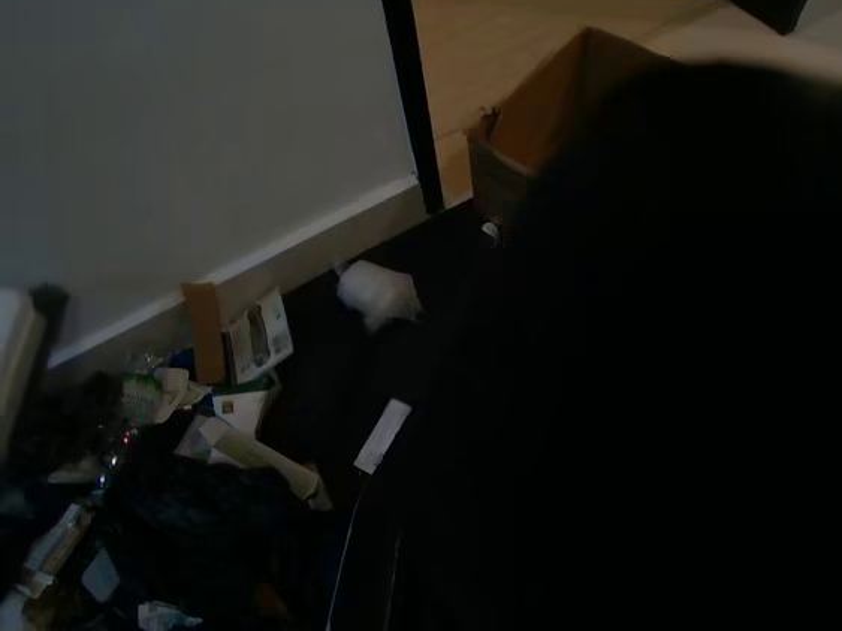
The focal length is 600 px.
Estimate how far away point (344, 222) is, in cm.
83.5
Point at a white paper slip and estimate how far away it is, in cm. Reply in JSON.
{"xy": [367, 455], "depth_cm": 71.2}
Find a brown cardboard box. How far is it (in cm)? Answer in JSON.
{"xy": [530, 126], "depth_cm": 91.5}
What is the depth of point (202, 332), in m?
0.775
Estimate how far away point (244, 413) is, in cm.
72.5
